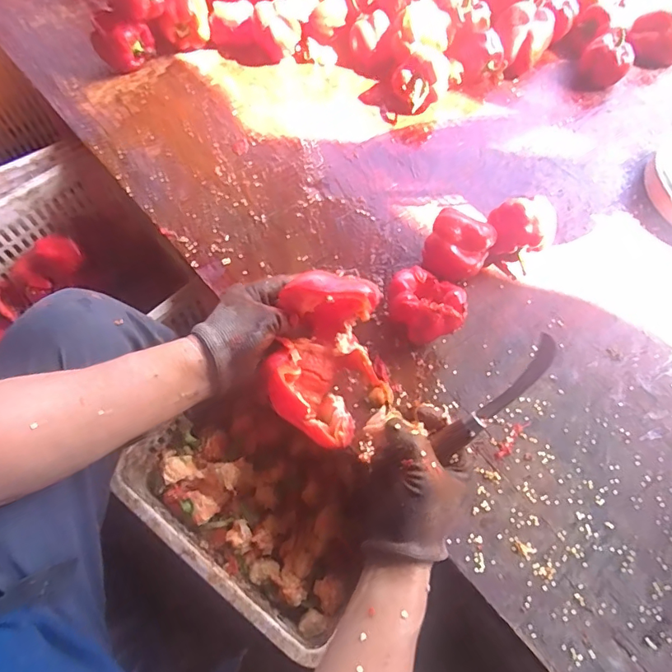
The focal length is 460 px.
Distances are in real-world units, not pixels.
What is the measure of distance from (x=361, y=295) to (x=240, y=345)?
11.5cm

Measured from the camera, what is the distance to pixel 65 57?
2.761ft

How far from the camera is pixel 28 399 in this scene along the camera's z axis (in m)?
0.352

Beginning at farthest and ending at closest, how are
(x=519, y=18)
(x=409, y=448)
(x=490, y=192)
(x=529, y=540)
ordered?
1. (x=519, y=18)
2. (x=490, y=192)
3. (x=529, y=540)
4. (x=409, y=448)

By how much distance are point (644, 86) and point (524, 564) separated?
33.95 inches

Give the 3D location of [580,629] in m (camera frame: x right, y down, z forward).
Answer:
(0.238, 0.287, 0.449)

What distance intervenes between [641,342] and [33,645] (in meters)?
0.708

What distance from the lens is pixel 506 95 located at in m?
0.812

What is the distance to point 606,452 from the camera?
0.528 metres

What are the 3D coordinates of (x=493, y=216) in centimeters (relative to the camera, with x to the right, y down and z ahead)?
(20.9, -15.9, 61.2)

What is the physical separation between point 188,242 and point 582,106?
2.344ft

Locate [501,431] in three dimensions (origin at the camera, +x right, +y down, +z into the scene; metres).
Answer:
(0.192, 0.111, 0.537)

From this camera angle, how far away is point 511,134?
2.495ft

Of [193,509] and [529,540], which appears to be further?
[193,509]

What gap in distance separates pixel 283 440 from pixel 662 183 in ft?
2.202

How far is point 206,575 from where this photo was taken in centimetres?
52.8

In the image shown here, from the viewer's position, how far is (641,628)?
17.77 inches

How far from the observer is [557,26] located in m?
0.828

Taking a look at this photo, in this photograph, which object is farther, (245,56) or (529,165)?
(245,56)

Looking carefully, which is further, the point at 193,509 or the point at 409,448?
the point at 193,509

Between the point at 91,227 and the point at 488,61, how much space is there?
763mm

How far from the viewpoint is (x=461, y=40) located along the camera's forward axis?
2.580 feet

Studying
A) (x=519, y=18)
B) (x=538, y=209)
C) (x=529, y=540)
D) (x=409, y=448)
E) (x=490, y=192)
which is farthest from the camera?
(x=519, y=18)
